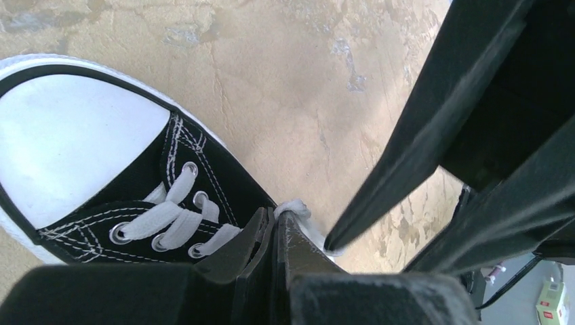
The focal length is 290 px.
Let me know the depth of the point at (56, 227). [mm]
Looks like 104 mm.
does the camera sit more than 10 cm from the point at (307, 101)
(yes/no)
yes
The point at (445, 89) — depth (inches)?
3.8 in.
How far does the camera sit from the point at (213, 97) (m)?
0.190 m from the camera.
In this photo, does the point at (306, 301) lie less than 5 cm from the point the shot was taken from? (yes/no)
yes
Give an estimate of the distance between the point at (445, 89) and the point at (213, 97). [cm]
Best guess: 14.0 cm.
